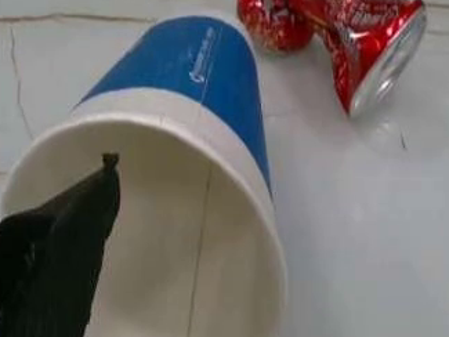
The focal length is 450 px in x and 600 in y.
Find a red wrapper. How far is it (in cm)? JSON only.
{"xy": [369, 28], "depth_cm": 22.9}
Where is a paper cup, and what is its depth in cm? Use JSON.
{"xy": [188, 304], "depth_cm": 17.8}
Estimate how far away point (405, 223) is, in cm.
21.9
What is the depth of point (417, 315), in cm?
19.0
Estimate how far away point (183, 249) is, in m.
0.19
